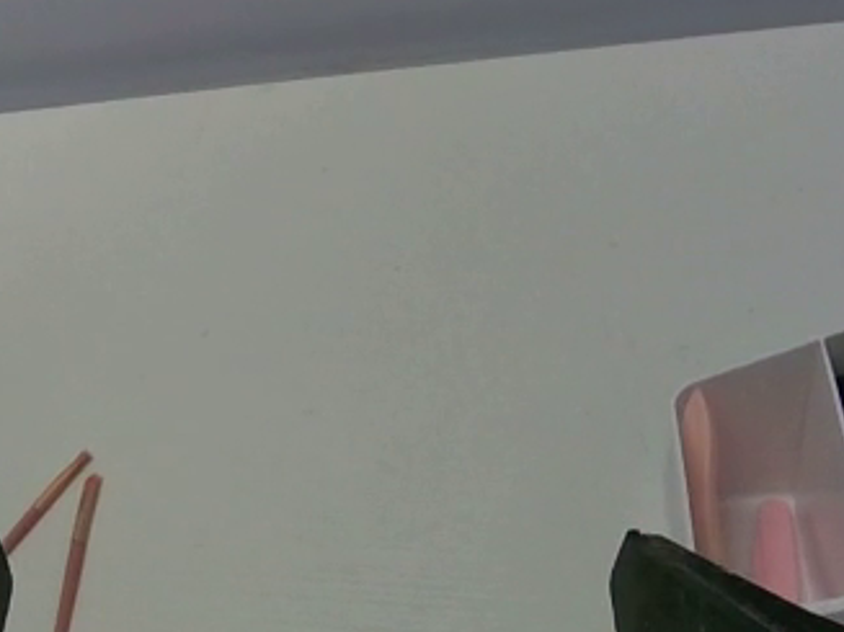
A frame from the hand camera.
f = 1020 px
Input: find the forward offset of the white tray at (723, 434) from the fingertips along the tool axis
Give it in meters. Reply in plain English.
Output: For the fingertips to be even with the white tray at (723, 434), the arm must advance 0.154 m.
